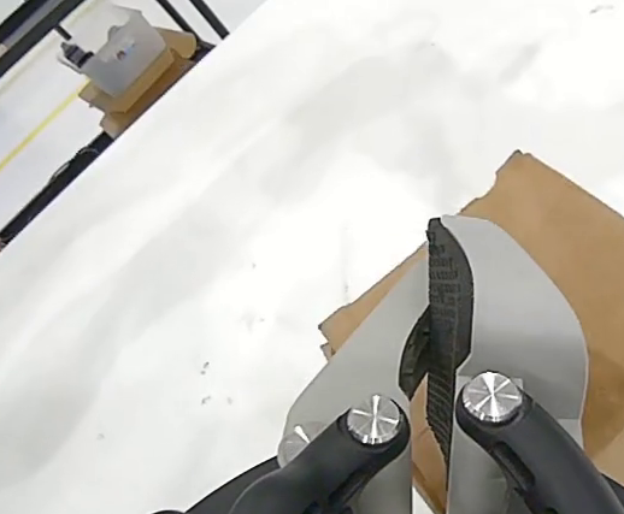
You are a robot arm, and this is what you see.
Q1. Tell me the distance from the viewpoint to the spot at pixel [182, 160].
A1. Maybe 49.3 cm.

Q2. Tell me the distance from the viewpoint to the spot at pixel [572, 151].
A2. Maybe 25.8 cm.

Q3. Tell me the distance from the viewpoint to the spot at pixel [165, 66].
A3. Maybe 137.1 cm.

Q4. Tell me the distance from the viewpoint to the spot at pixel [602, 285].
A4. Maybe 12.6 cm.

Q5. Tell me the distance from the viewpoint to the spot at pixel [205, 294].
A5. Maybe 37.0 cm.

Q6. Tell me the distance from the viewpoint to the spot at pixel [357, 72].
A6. Maybe 41.7 cm.

